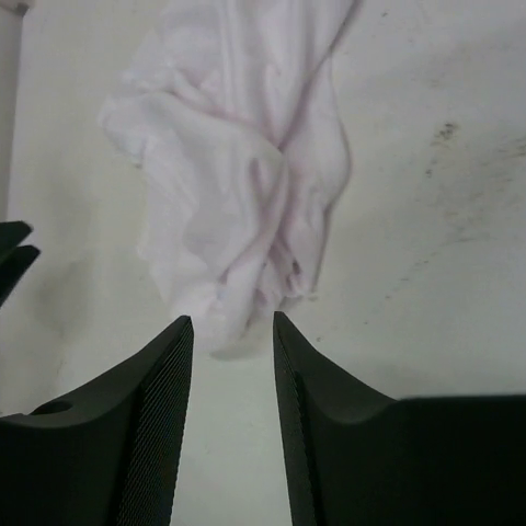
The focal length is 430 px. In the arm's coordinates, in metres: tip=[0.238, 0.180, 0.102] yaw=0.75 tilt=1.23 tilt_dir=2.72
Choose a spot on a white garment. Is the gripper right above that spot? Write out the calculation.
White garment: at (224, 109)
Where the gripper would land: (372, 326)
Gap right in the image ≈ -0.099 m
Gap up in the image ≈ 0.155 m
Image right, in the arm's axes = (cos(yaw), sin(yaw)) = (cos(0.75), sin(0.75)) = (0.732, 0.682)
Image up, in the arm's axes = (-sin(yaw), cos(yaw)) = (-0.682, 0.732)
Move = gap right × image right + gap up × image up = -0.099 × (0.732, 0.682) + 0.155 × (-0.682, 0.732) = (-0.178, 0.046) m
Goal = tip + move = (0.238, 0.180) + (-0.178, 0.046) = (0.060, 0.226) m
Length of the move = √((-0.178)² + 0.046²) = 0.184 m
Lined up (within 0.02 m)? 0.184 ≥ 0.02, so no
